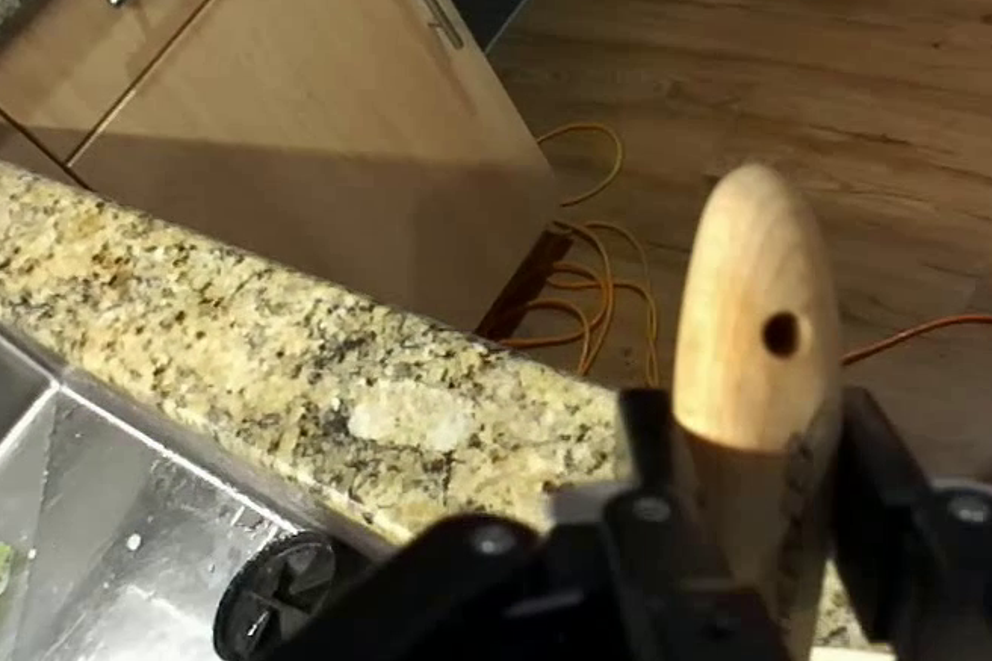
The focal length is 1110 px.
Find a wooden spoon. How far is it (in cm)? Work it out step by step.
Location: (753, 291)
Opposite edges: (670, 407), (837, 424)
Apparent size = √((837 − 670)² + (424 − 407)²) = 168 px
Actual size ≈ 2.3 cm
Depth = focal length × actual size ÷ apparent size = 1110 × 2.3 ÷ 168 = 15.2 cm
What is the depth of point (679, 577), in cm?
11.7
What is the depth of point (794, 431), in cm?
15.0
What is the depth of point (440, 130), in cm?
138.5
